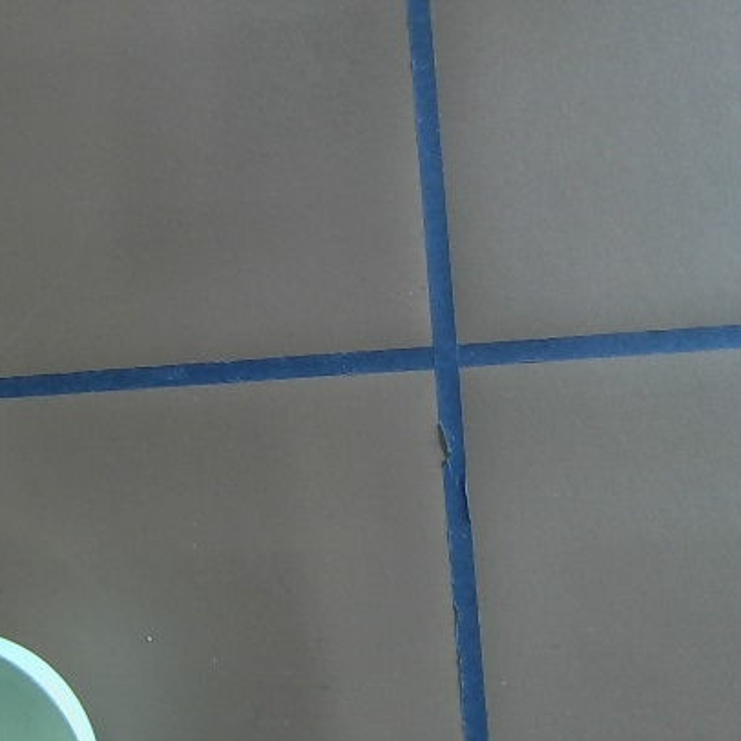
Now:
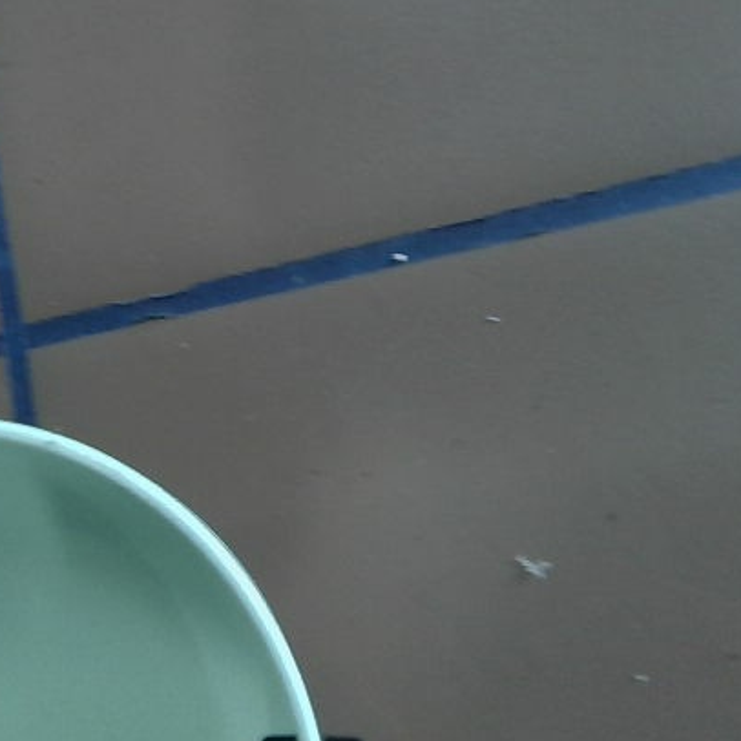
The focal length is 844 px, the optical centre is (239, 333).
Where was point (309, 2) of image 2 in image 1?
out of view
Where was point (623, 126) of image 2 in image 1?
out of view
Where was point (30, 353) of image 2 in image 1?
out of view
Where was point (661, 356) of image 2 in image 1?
out of view
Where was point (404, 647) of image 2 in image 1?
out of view
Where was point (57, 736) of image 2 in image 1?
out of view
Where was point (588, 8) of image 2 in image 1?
out of view
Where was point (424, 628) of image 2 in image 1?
out of view
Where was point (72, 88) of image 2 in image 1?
out of view
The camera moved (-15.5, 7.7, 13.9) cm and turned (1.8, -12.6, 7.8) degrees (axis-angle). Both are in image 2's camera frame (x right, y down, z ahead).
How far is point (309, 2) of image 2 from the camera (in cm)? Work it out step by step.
Match in image 1: out of view, so can't triangulate
Estimated depth ≈ 31.0 cm
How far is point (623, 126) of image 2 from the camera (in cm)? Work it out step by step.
Match in image 1: out of view, so can't triangulate
Estimated depth ≈ 27.2 cm
